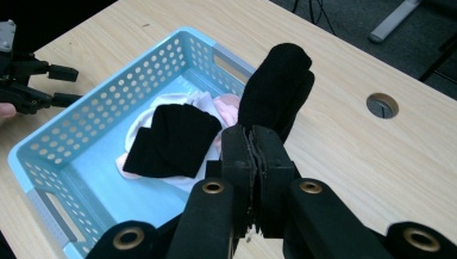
The z-distance from the camera to the basket at column 49, row 160 is 34.7 cm.
In camera coordinates, the spot at column 190, row 151 has a depth of 31.6 cm.
The camera sees the spot at column 370, row 217 at a depth of 33.6 cm.
The photo places the spot at column 349, row 203 at a depth of 34.4 cm.
Of the spot at column 71, row 217 and the spot at column 96, row 203, the one with the larger depth is the spot at column 96, row 203.
The spot at column 150, row 221 has a depth from the camera of 33.9 cm.
The 3D distance between the spot at column 96, row 203 and the basket at column 49, row 160 comes to 8.7 cm.
The distance between the lens and the spot at column 397, row 105 is 41.1 cm.
